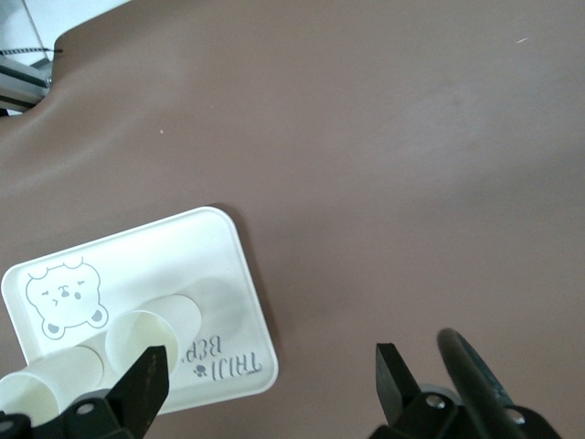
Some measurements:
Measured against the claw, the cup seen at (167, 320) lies left.
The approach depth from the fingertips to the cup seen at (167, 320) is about 169 mm.
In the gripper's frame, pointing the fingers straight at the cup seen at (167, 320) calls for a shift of 109 mm left and 55 mm down.
